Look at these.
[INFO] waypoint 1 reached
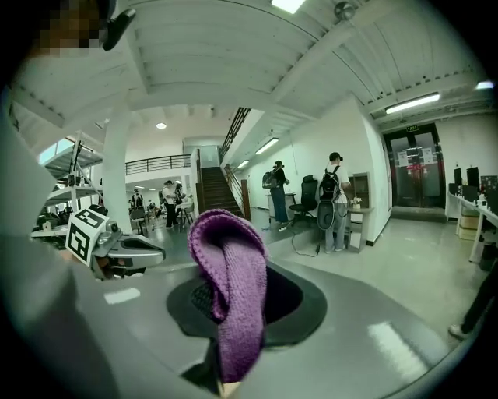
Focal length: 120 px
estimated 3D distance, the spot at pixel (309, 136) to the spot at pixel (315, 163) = 0.68 metres
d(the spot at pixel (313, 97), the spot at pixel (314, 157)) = 1.29 metres
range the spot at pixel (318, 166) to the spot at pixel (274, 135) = 1.73 metres
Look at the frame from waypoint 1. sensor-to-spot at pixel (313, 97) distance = 1.64 metres
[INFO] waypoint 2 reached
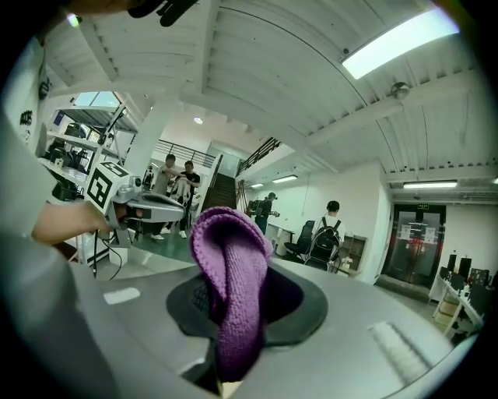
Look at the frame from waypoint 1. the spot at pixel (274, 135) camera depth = 3.32 metres
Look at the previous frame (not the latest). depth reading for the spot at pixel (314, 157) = 2.46 metres
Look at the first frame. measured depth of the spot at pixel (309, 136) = 2.47 metres
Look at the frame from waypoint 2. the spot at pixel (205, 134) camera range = 6.36 metres
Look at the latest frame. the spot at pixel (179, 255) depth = 1.58 metres
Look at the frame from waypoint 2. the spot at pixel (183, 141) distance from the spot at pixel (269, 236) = 6.96 metres
